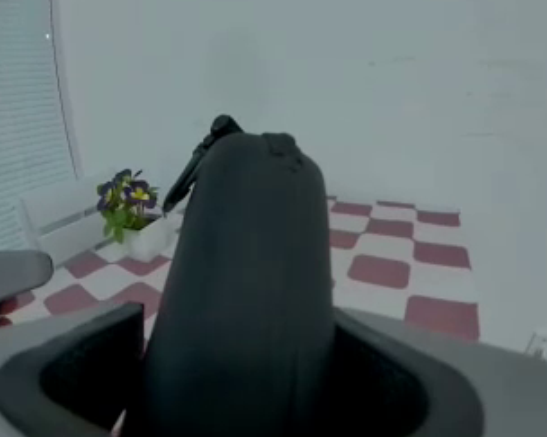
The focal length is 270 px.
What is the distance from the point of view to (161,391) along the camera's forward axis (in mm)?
72

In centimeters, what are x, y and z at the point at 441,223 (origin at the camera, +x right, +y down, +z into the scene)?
(32.3, 1.8, 49.9)

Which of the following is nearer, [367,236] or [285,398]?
[285,398]

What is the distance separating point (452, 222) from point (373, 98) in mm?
306

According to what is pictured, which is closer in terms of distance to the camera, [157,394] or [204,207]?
[157,394]

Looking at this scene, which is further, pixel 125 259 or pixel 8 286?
pixel 125 259

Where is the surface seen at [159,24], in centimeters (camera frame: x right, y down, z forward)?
(-36.6, -63.9, 70.4)

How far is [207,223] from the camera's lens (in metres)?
0.09

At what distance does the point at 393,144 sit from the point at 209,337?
61.2 cm

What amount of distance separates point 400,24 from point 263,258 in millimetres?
625

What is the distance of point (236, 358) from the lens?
2.98 inches

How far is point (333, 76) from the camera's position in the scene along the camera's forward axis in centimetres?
57.6

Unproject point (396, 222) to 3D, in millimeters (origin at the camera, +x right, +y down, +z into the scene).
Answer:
(240, 11, 524)

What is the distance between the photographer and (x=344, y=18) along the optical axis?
0.51 meters

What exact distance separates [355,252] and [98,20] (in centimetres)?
103.8

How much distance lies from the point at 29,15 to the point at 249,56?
69.7 cm

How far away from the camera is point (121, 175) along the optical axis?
15.23 inches

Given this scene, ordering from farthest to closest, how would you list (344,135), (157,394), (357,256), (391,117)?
(344,135) → (391,117) → (357,256) → (157,394)

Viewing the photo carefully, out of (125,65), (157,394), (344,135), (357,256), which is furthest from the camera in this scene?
(125,65)

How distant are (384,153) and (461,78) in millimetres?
231

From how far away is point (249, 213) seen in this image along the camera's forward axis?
0.09 metres

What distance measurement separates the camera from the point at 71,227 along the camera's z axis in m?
0.71

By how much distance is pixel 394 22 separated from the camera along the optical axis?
0.47 meters
